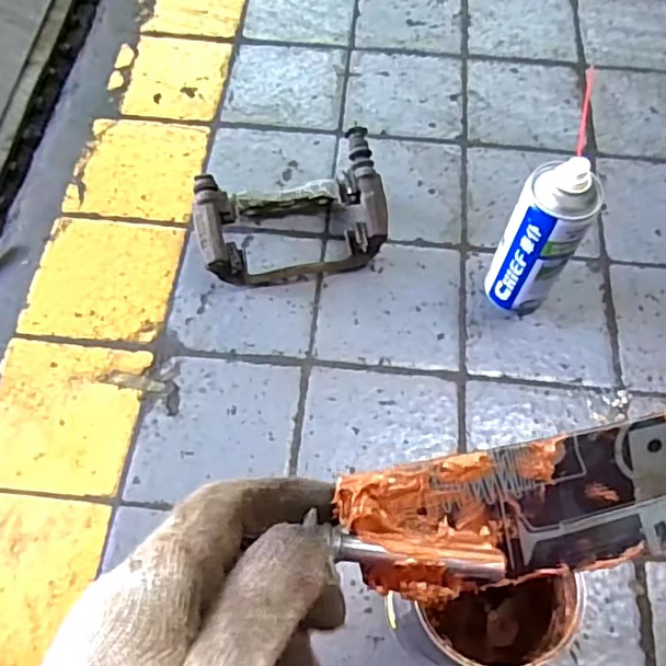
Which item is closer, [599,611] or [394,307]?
[599,611]

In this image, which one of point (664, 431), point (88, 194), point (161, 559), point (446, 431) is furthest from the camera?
point (88, 194)

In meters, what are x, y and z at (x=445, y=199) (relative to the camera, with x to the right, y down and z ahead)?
(0.130, -0.154, 0.721)

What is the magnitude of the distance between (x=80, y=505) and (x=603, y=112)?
75.4cm

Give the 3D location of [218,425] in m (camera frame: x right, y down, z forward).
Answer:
(-0.109, 0.088, 0.595)

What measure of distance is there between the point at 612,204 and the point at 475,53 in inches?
11.33

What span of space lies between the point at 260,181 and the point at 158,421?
30.5 cm

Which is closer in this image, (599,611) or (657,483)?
(657,483)

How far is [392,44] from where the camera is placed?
84.4 centimetres

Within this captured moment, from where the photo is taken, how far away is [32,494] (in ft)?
1.85

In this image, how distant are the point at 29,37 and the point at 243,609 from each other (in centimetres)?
92.1

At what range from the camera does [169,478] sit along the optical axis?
22.48 inches

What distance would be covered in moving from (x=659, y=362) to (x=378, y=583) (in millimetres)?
503

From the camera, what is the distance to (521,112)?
78.8 cm

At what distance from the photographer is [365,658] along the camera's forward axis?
19.70 inches

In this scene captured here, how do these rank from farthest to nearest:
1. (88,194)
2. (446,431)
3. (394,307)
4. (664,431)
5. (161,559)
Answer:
(88,194) > (394,307) > (446,431) > (664,431) > (161,559)

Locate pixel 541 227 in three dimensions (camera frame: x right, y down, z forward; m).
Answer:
(0.179, -0.090, 0.534)

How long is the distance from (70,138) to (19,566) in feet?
1.63

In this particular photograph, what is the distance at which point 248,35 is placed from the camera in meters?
0.85

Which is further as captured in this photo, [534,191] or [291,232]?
[291,232]

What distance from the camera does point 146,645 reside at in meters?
0.20

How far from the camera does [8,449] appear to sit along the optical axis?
58.3cm

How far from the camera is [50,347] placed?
632mm
